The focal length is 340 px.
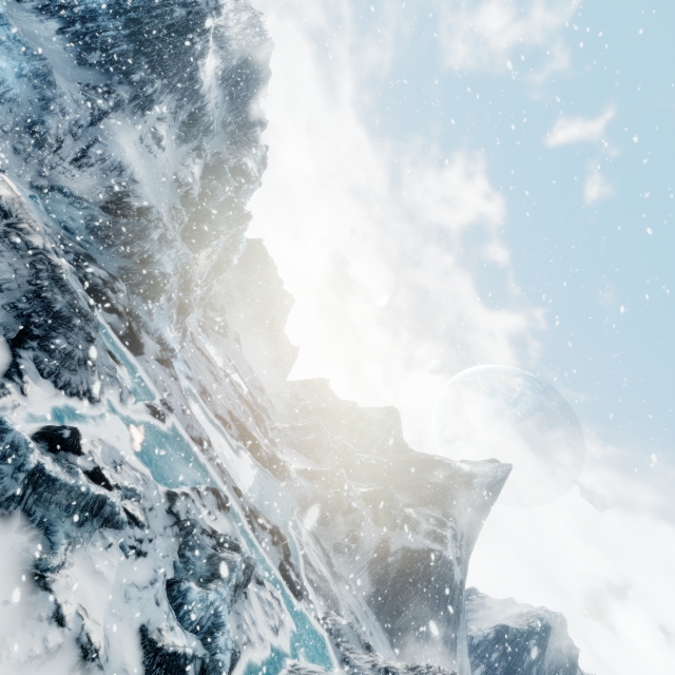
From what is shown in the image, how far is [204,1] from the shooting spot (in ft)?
95.5

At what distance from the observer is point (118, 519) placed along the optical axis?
831cm

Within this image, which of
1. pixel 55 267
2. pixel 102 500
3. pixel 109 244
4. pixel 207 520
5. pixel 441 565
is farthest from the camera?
pixel 441 565

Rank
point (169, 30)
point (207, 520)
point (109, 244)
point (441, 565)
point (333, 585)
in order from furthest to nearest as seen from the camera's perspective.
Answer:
point (441, 565)
point (169, 30)
point (333, 585)
point (109, 244)
point (207, 520)

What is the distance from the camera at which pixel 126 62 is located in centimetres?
2620

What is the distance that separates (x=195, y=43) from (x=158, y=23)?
2.98m

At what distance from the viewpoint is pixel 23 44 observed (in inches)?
675

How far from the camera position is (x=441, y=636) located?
3609cm

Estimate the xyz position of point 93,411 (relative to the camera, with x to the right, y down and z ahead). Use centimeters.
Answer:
(-787, 240, 1088)

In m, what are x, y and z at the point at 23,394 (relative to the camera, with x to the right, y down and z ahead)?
(-7.67, 1.41, 8.25)

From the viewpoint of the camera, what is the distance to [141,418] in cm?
1395

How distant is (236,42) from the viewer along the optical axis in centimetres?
3950

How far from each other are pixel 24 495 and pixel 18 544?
0.88 m

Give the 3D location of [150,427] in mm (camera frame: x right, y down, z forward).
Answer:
(-8021, 3864, 14461)

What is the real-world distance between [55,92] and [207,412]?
68.9 ft

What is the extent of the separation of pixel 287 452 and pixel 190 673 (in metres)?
41.9

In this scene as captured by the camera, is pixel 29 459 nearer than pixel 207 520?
Yes

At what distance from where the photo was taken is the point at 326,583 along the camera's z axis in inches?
893

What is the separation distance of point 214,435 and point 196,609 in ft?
51.4

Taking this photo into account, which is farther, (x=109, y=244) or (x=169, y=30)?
(x=169, y=30)

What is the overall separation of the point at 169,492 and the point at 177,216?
29995 mm

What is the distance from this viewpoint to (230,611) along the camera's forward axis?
34.5ft
